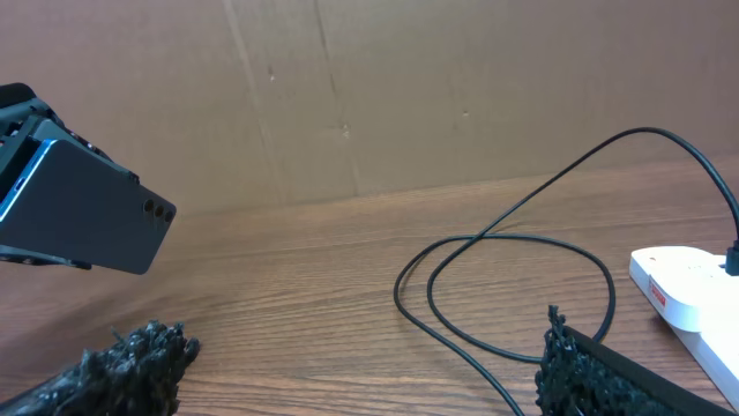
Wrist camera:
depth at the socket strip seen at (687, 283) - 261mm.
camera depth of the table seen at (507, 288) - 372mm.
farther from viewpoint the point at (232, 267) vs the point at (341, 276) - The point at (232, 267).
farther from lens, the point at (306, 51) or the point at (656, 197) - The point at (306, 51).
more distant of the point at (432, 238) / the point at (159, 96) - The point at (159, 96).
